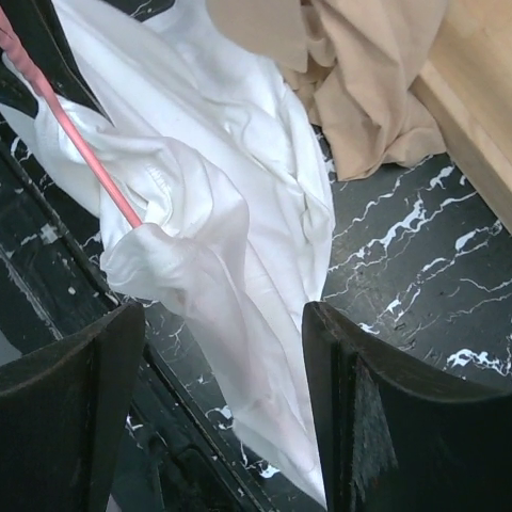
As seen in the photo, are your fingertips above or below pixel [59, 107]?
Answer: Below.
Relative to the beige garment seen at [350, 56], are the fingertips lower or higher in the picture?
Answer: Lower.
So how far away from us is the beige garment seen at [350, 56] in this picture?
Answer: 14.7 inches.
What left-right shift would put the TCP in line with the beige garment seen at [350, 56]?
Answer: Right 4.2 inches.
